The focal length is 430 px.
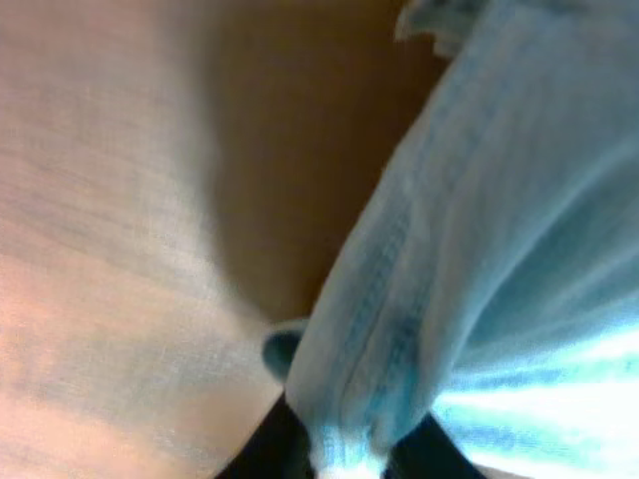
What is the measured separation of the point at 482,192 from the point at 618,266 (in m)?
0.035

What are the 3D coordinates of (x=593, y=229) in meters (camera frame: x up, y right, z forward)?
(0.002, 0.052, 0.079)

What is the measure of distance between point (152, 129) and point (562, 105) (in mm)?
68

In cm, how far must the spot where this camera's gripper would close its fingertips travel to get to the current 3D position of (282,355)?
1.6

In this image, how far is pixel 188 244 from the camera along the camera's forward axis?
85 mm

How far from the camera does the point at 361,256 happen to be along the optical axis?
81 millimetres

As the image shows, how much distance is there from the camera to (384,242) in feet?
0.262

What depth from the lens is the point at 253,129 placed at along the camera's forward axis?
0.238 feet

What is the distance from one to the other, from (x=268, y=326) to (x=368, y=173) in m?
0.040

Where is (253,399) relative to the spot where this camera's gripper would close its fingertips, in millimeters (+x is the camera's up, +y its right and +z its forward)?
(-5, -21, 10)

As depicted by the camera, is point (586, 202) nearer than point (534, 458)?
Yes

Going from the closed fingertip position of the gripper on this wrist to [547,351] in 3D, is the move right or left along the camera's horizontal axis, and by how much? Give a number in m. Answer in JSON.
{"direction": "right", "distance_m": 0.046}

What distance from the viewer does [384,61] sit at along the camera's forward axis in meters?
0.065

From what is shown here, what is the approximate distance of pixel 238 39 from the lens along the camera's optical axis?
6.6 cm

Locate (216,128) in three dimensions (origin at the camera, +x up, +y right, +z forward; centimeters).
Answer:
(1.9, -1.7, 7.3)

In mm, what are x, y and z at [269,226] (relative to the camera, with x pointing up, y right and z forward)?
(2, -9, 81)

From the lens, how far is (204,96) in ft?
0.233

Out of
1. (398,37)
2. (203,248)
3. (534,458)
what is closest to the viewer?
(398,37)

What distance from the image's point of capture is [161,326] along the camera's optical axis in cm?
9.7

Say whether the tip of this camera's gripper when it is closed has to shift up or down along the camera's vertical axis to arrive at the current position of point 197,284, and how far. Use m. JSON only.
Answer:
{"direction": "up", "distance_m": 0.025}

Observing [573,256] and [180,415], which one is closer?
[573,256]

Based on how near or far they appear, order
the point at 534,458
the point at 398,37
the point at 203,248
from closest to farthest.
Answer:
1. the point at 398,37
2. the point at 203,248
3. the point at 534,458

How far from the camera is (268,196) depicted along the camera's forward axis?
0.078 m

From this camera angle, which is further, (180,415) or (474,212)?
(180,415)

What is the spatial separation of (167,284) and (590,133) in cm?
8.4

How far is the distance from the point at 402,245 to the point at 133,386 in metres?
0.075

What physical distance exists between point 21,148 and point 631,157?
0.107 metres
